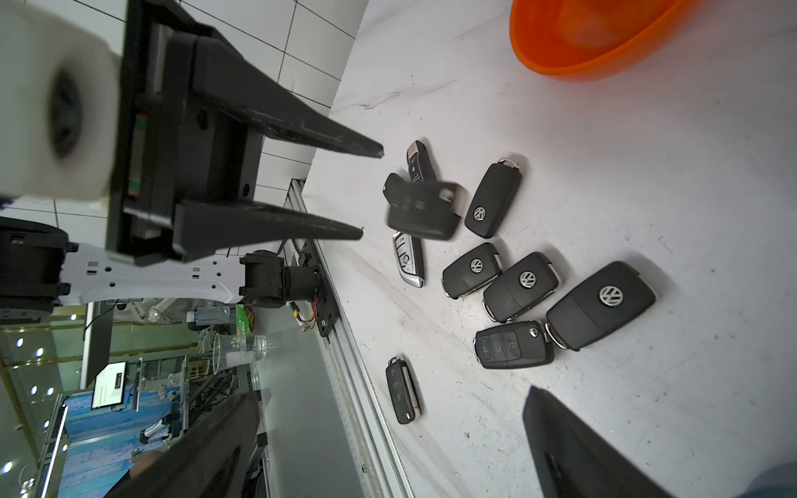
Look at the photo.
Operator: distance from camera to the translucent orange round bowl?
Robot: approx. 212 millimetres
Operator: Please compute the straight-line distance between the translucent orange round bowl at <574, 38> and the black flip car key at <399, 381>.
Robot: approx. 348 millimetres
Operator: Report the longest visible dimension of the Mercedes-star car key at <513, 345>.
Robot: approx. 64 millimetres
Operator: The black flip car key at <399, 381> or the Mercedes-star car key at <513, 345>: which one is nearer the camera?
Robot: the Mercedes-star car key
